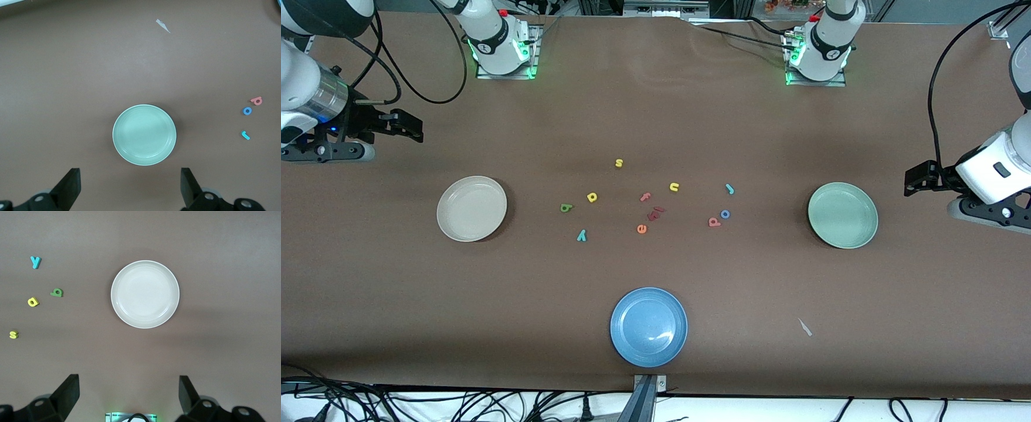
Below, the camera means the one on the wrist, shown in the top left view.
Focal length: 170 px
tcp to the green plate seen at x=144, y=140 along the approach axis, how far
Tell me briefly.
380 millimeters from the fingertips.
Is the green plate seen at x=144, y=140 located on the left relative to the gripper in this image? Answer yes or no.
No
